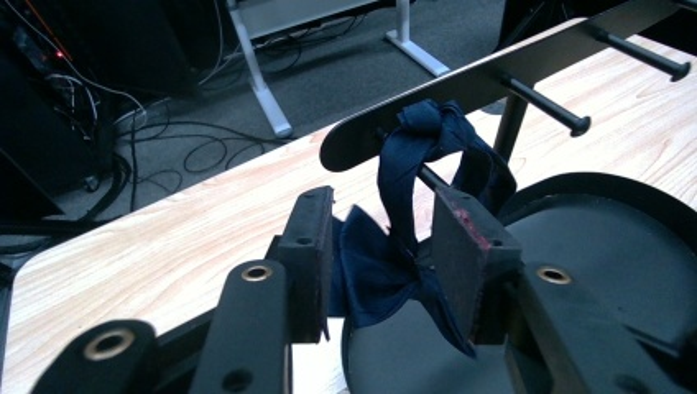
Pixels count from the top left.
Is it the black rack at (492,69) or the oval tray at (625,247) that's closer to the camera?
black rack

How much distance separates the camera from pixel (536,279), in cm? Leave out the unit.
6.8

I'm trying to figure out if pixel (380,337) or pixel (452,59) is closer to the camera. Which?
pixel (380,337)

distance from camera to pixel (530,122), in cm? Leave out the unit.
40.6

